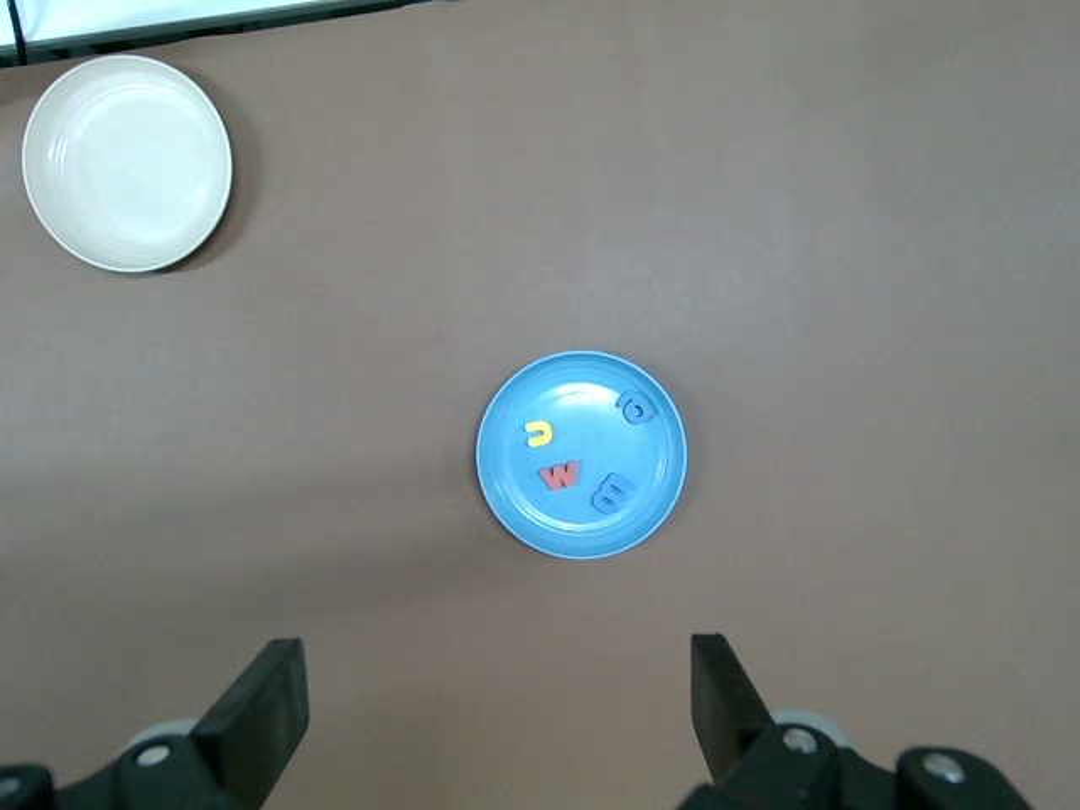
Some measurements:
need width of the sky blue plate at (583, 392)
Answer: 20.1 cm
Depth estimate for the cream-beige plate at (127, 237), please.
Answer: 62.8 cm
